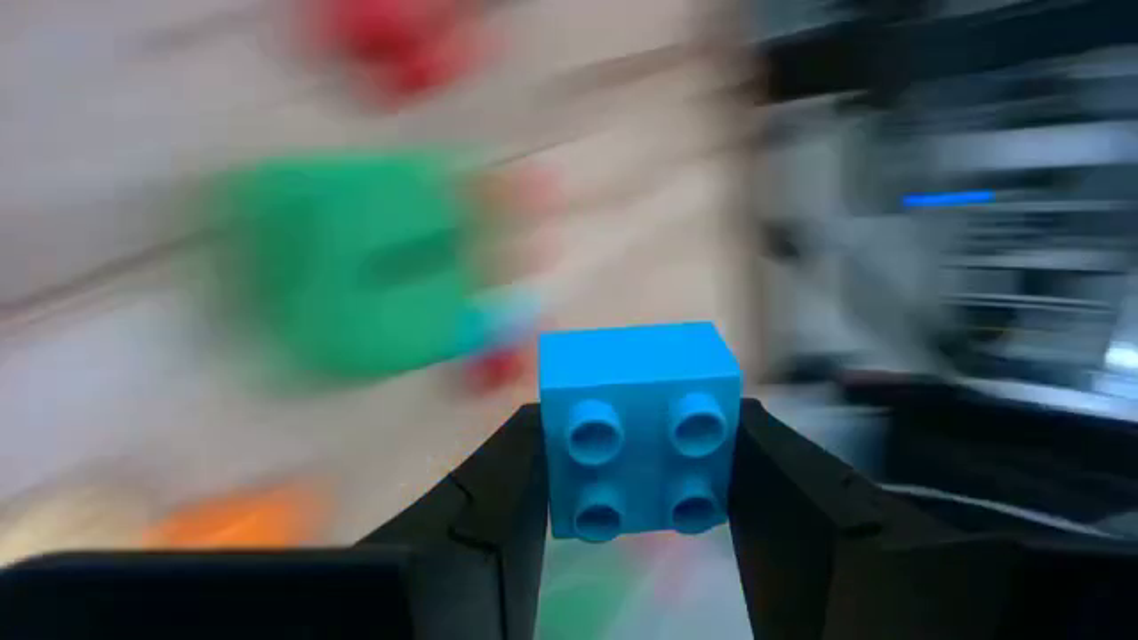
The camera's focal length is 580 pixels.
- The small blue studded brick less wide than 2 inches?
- yes
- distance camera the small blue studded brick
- 3.5 inches
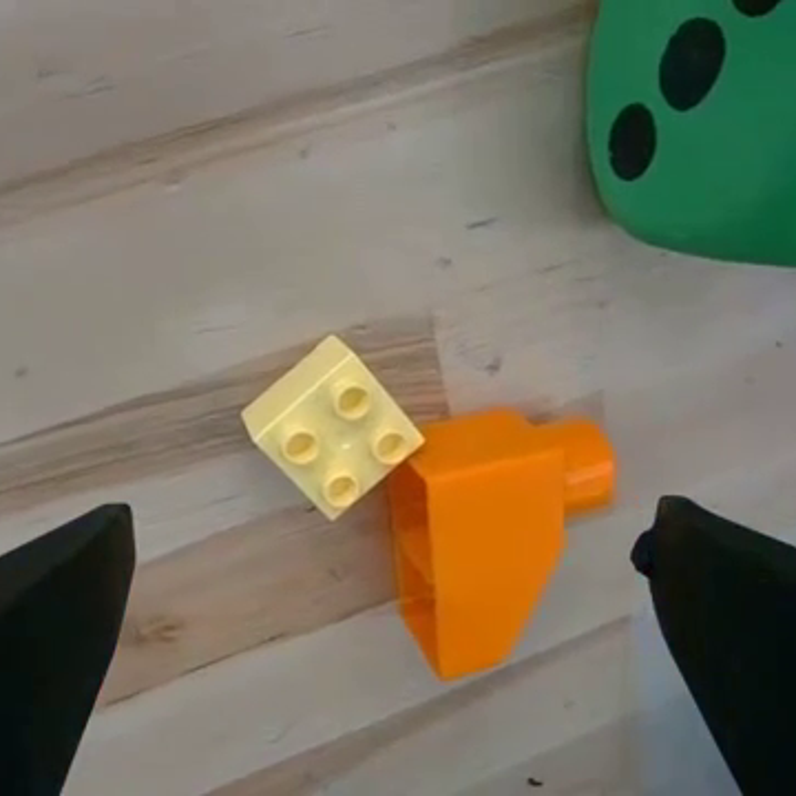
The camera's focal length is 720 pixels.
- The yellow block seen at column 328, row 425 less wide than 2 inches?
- yes
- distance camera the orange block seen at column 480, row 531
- 7.0 inches
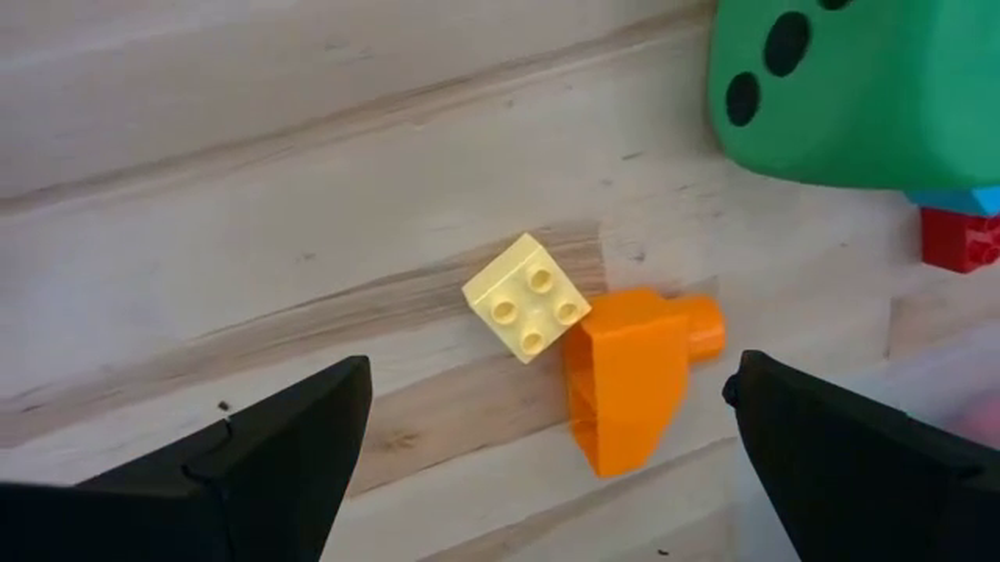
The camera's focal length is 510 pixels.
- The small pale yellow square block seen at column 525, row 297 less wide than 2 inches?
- yes
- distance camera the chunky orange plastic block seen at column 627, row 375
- 7.0 inches
